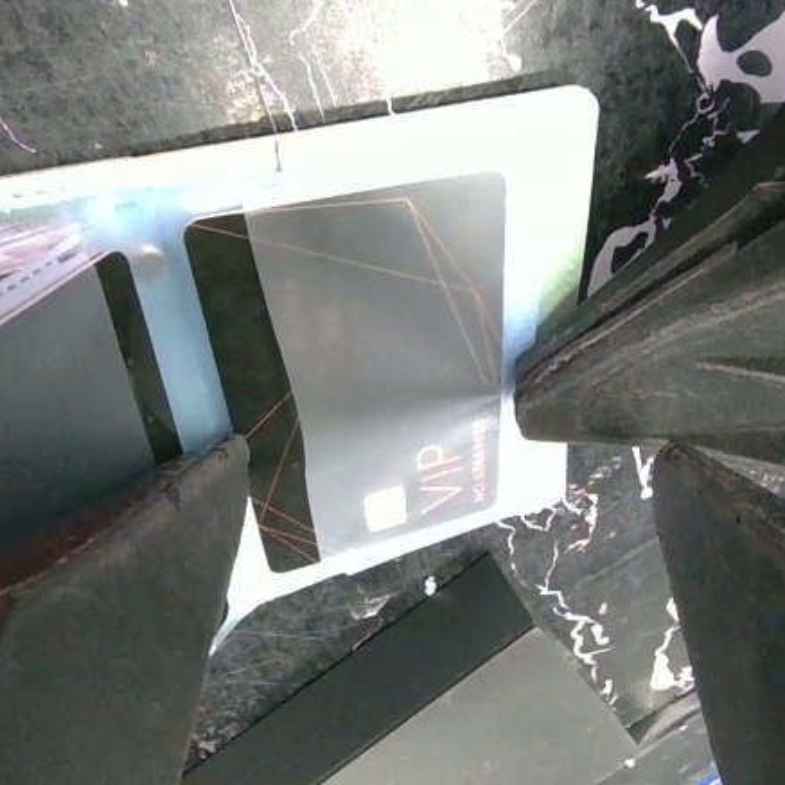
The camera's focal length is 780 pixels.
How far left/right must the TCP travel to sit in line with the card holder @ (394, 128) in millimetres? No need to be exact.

8 mm left

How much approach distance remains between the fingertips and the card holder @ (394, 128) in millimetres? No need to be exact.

about 32 mm

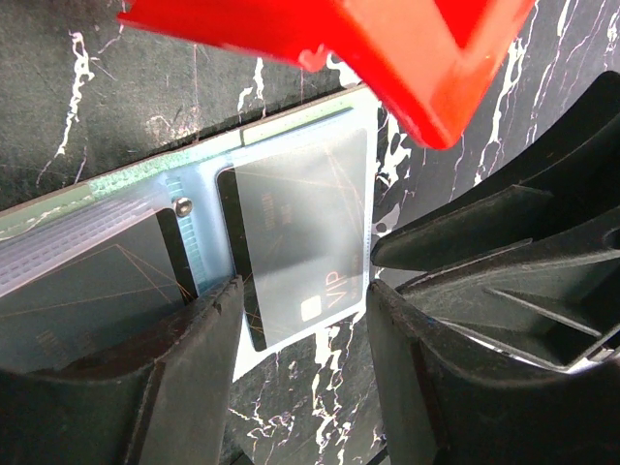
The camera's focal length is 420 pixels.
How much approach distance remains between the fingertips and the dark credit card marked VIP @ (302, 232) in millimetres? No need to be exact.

about 18 mm

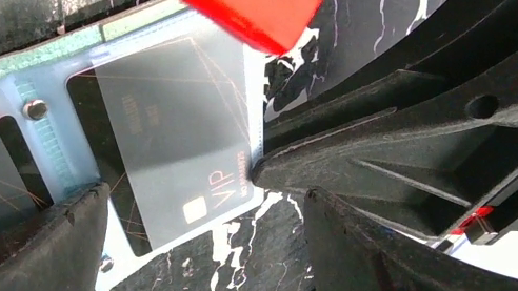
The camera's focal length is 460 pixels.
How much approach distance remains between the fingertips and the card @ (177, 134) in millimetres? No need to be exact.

about 17 mm

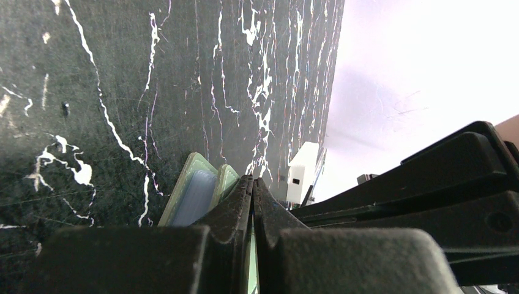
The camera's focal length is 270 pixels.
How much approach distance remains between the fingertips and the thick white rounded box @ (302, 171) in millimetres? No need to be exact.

about 137 mm

